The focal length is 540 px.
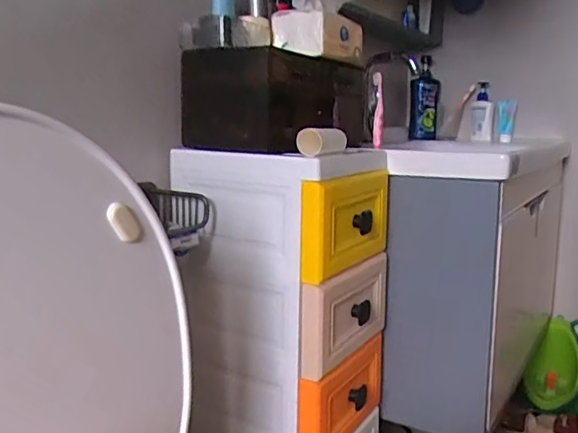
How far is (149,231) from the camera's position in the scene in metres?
0.530

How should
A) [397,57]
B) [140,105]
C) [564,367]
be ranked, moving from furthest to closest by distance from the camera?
1. [564,367]
2. [397,57]
3. [140,105]

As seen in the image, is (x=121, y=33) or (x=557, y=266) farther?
(x=557, y=266)

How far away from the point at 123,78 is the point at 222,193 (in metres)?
0.241

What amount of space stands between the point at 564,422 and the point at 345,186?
110.3cm

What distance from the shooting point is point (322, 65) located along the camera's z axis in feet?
2.805

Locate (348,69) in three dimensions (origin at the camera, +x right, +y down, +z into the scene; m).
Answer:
(0.104, -0.260, 0.939)

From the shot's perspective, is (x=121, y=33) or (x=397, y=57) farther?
(x=397, y=57)

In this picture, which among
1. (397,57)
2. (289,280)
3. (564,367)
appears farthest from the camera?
(564,367)

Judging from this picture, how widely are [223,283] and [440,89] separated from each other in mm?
1027

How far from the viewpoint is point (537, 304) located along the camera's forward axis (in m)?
1.598

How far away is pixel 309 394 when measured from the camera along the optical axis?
781 millimetres

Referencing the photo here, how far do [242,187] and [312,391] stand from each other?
31.4cm

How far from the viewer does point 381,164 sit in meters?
0.910

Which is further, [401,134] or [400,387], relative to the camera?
[401,134]

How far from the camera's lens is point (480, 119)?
59.21 inches

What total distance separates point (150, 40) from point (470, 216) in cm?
59.4

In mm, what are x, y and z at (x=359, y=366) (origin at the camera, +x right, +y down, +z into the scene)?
(115, 245, 869)

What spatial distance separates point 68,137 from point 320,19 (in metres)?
0.486

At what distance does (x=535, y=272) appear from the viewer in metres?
1.564

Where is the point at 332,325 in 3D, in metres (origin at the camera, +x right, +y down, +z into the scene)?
(0.065, 0.164, 0.801)

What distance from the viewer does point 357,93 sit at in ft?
3.268

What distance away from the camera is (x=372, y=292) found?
892 mm
